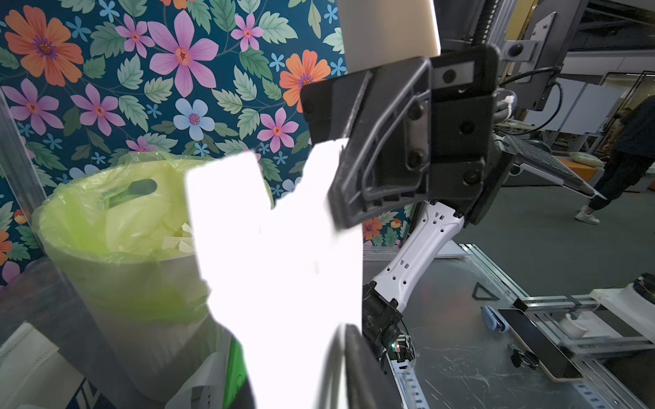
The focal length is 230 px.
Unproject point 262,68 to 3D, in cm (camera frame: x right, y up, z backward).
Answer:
(-14.3, 27.8, -50.8)

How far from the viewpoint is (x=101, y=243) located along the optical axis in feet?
1.060

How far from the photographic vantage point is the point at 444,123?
129mm

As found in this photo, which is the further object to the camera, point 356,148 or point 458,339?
point 458,339

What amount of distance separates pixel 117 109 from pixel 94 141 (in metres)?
0.094

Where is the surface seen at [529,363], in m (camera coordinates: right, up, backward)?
(0.439, -0.323, -0.527)

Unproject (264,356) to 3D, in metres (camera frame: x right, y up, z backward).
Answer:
(-0.017, -0.038, -0.061)

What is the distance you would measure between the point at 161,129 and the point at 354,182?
0.606 m

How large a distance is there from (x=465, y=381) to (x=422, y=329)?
0.377 ft

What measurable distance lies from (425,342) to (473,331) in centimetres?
14.3

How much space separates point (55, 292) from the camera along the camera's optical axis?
490 millimetres

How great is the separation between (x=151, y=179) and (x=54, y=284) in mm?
418

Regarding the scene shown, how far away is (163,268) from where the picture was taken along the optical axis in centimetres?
21.8

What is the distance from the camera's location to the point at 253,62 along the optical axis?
19.67 inches

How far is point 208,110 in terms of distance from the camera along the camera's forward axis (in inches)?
20.61

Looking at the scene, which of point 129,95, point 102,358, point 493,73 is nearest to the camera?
point 493,73

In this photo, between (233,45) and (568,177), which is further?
(568,177)

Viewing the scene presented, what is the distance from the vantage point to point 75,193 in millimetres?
286

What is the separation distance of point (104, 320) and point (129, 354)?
0.067 meters

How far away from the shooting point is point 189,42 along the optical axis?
1.513ft

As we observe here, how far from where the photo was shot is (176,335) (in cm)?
26.7

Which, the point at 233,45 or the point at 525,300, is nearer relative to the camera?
the point at 233,45

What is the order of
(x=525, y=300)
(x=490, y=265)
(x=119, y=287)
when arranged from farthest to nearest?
(x=490, y=265), (x=525, y=300), (x=119, y=287)
